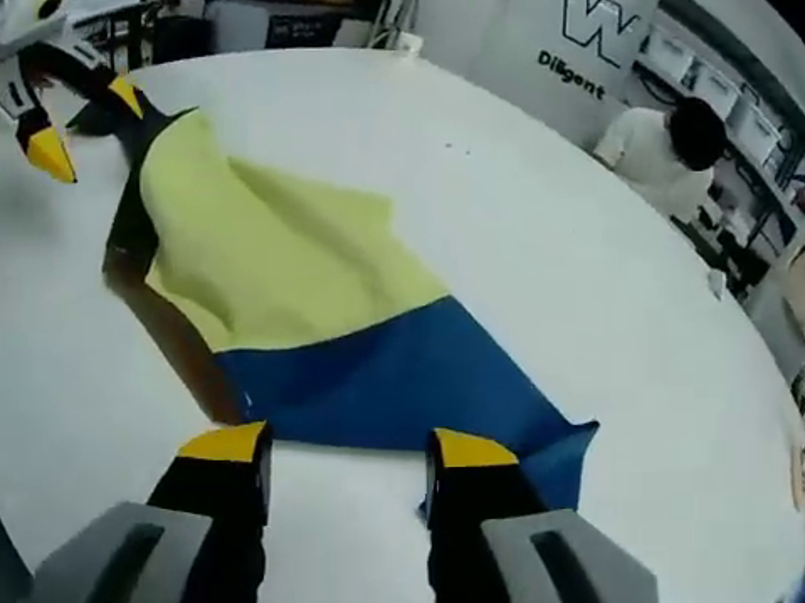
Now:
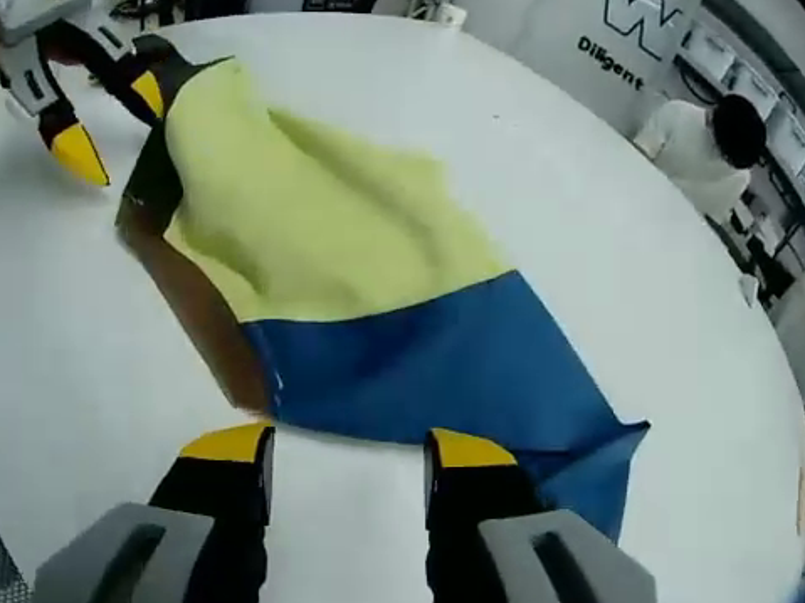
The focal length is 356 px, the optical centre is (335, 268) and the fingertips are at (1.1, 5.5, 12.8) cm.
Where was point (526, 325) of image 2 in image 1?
[464, 342]
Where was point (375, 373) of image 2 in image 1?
[332, 391]
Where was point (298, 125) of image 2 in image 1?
[256, 173]
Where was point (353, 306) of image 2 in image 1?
[309, 334]
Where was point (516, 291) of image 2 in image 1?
[451, 314]
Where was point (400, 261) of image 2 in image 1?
[347, 293]
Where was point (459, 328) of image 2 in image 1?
[402, 349]
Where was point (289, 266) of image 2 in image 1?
[253, 302]
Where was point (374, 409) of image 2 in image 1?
[340, 420]
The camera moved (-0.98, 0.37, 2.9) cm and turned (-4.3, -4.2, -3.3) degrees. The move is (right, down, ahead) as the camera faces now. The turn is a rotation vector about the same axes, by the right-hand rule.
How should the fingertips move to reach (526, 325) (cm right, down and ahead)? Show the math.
In image 1: (464, 342)
Lens distortion: too large to triangulate
Estimated depth ≈ 16.0 cm
Right of the camera ≈ 9.6 cm
Down from the camera ≈ 2.8 cm
From the fingertips = (right, down, depth) - fingertips = (9.6, 2.8, 16.0) - (1.1, 5.5, 12.8) = (8.5, -2.7, 3.2) cm
Between the fingers? no
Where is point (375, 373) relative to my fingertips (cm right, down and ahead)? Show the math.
In image 1: (332, 391)
Lens distortion: too large to triangulate
Estimated depth ≈ 14.4 cm
Right of the camera ≈ 1.7 cm
Down from the camera ≈ 4.4 cm
From the fingertips = (right, down, depth) - fingertips = (1.7, 4.4, 14.4) - (1.1, 5.5, 12.8) = (0.6, -1.1, 1.6) cm
Between the fingers? no
